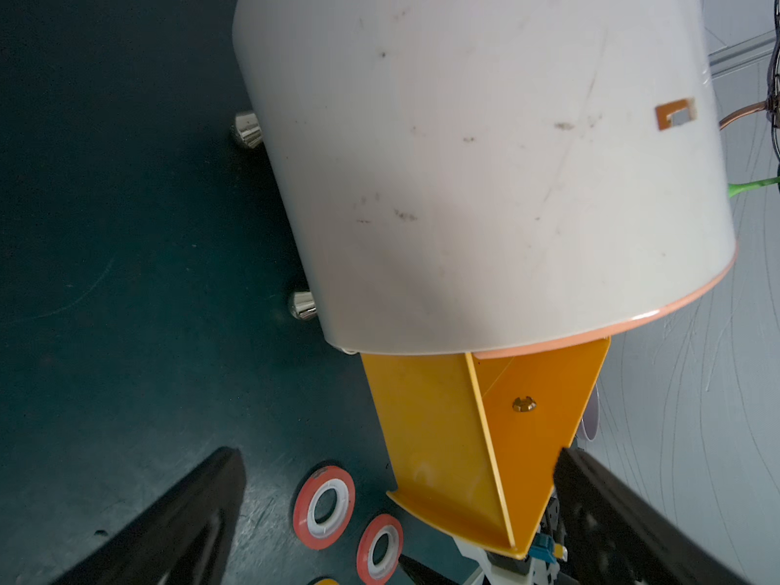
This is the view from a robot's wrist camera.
offset fingertips→the red tape roll at (320, 535), gripper frame, all three axes Left by 6.4 centimeters, down by 19.2 centimeters, forward by 8.3 centimeters
